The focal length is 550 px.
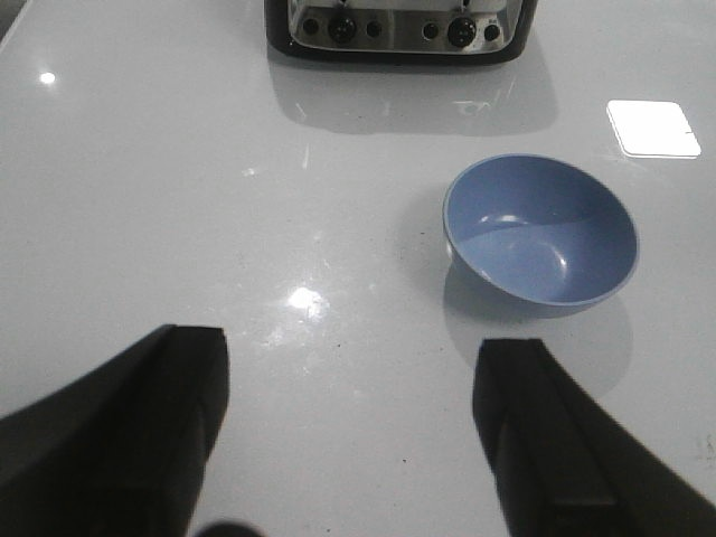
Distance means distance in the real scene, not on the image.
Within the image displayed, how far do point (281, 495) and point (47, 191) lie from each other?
311 mm

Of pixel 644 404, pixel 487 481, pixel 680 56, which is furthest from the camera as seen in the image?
pixel 680 56

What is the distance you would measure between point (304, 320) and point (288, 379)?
46 mm

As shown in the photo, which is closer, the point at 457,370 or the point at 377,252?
the point at 457,370

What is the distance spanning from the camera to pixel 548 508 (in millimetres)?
73

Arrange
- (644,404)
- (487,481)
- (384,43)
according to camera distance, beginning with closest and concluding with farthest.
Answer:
(487,481), (644,404), (384,43)

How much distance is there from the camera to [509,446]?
0.089 m

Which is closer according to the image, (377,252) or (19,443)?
(19,443)

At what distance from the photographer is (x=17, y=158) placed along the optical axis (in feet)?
1.557

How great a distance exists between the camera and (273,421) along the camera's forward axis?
349 mm

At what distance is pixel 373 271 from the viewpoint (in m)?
0.422

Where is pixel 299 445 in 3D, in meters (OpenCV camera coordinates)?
(-0.037, 0.125, 0.341)

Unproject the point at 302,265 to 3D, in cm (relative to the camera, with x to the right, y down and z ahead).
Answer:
(-4.3, 1.7, 42.1)

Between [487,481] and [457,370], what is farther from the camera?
[457,370]

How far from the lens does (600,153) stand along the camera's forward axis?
1.684ft

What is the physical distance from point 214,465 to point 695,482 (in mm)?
295

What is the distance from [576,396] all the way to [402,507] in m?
0.265

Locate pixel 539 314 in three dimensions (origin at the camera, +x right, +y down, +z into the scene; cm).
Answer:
(12.1, 4.8, 36.8)

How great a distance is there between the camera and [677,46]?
2.053 ft

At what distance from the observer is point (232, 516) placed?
1.036ft

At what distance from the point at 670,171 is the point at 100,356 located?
1.627 ft

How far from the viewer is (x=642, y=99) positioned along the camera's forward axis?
564 mm

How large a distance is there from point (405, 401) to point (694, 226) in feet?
0.971
